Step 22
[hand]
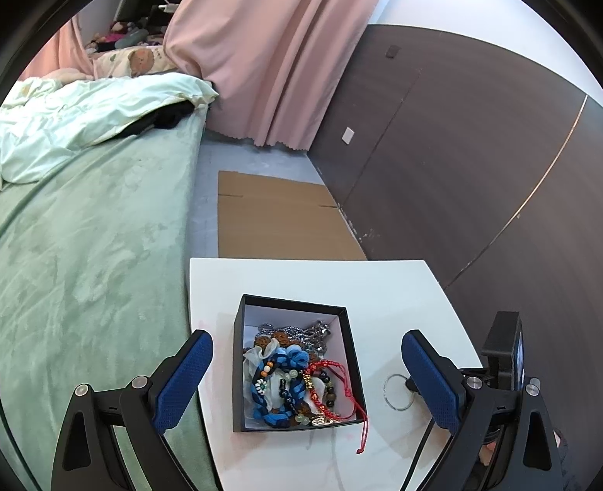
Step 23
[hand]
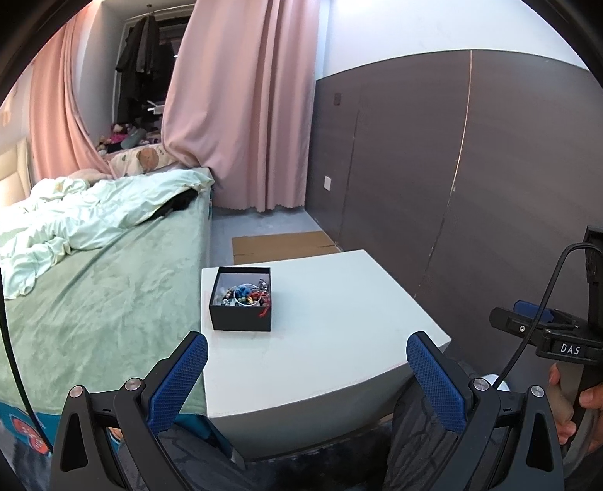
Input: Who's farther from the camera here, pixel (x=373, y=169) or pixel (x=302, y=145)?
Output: pixel (x=302, y=145)
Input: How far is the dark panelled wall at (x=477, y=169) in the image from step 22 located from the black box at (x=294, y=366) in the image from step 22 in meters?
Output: 0.845 metres
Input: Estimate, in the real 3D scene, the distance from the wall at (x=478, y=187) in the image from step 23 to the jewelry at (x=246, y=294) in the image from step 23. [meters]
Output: 0.754 metres
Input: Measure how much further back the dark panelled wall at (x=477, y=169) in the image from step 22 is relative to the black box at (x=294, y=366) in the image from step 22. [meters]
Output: 0.430 metres
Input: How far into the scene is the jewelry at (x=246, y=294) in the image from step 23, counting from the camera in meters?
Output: 0.435 metres
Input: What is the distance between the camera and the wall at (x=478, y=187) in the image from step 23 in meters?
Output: 0.602 metres
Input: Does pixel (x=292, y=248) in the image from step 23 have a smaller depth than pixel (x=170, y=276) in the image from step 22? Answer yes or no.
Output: no
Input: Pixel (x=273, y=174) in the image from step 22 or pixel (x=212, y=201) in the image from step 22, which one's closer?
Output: pixel (x=212, y=201) in the image from step 22
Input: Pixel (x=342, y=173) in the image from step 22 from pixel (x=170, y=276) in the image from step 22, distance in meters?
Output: 1.293 metres
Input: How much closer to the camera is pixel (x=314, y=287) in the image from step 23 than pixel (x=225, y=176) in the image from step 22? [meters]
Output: 0.721 metres
